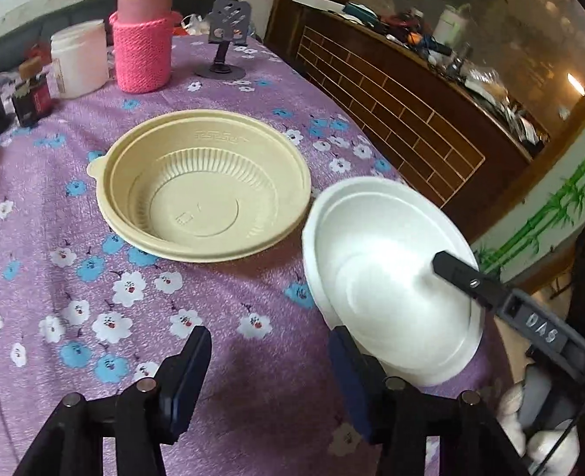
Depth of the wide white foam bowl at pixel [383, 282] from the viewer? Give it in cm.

20.3 centimeters

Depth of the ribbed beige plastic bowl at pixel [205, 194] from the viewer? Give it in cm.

20.8 centimeters

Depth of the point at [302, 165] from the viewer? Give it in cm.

18.9 centimeters

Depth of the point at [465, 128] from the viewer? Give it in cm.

61.0 centimeters

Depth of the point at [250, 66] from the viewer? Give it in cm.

38.1 centimeters

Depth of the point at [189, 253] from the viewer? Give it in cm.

12.5 centimeters

